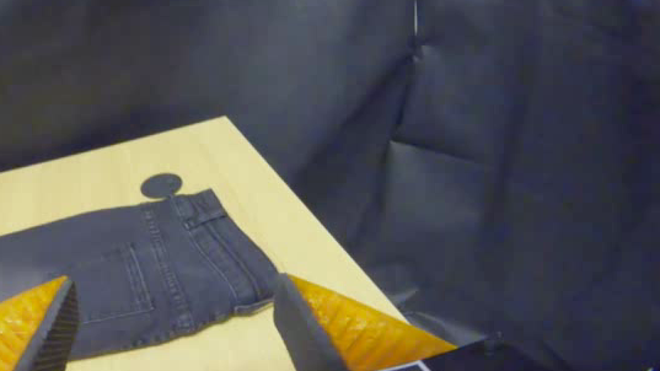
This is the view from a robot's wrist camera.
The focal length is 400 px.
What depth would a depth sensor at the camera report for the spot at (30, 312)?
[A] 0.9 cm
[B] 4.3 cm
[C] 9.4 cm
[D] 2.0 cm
[C] 9.4 cm
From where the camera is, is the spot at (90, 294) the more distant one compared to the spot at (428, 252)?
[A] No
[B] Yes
[A] No
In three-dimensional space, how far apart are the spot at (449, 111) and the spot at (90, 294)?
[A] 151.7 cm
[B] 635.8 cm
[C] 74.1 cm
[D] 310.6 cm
[C] 74.1 cm
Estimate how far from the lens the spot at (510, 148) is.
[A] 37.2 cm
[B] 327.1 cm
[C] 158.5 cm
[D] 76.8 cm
[D] 76.8 cm
